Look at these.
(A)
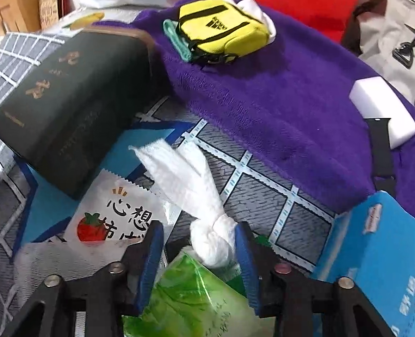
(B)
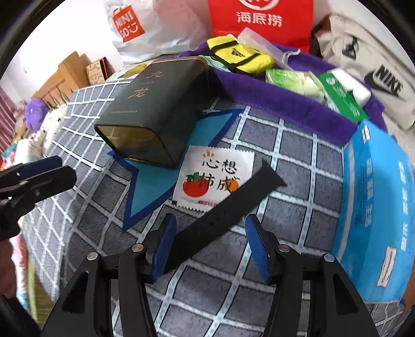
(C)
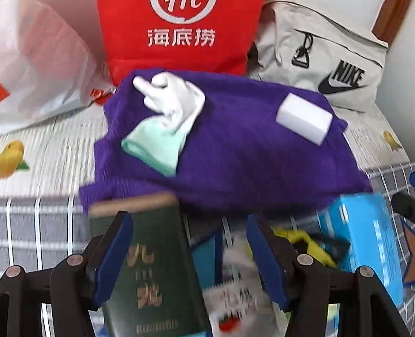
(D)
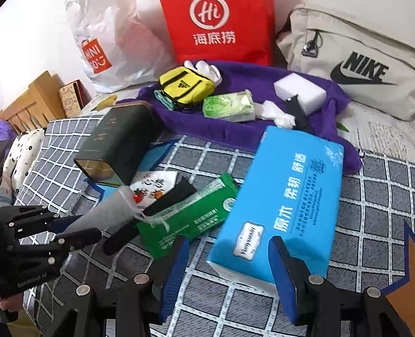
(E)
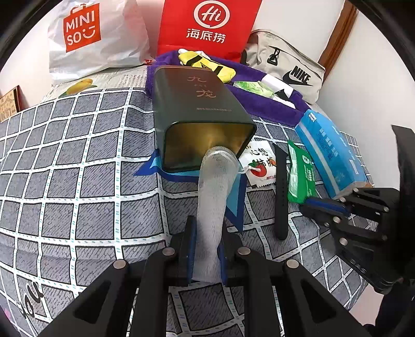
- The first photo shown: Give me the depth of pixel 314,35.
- roughly 22 cm
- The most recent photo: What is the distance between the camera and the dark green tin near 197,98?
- roughly 12 cm
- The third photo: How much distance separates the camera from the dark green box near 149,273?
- roughly 15 cm
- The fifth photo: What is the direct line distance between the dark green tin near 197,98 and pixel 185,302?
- roughly 16 cm
